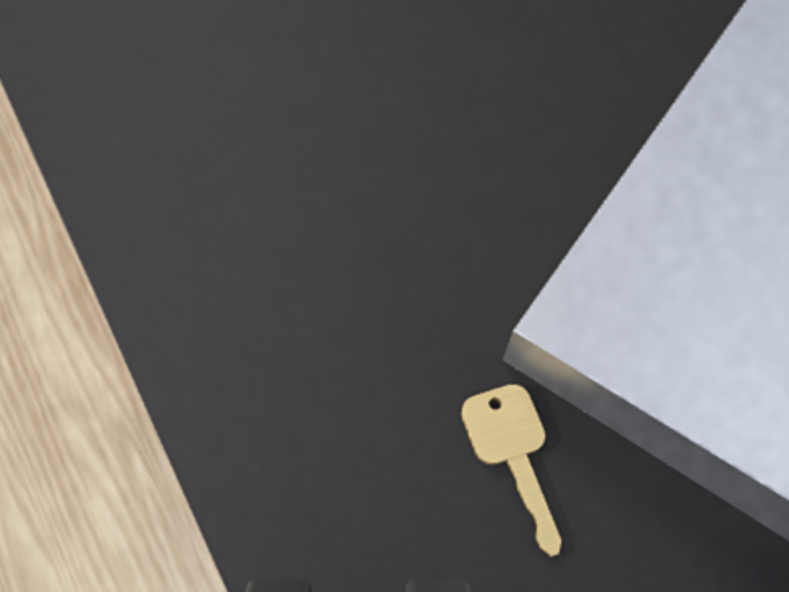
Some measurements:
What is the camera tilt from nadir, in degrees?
24 degrees
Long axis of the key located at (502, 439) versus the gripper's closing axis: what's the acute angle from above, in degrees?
73 degrees
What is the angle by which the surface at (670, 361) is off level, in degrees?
0 degrees
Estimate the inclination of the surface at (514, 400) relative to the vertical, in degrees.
90 degrees
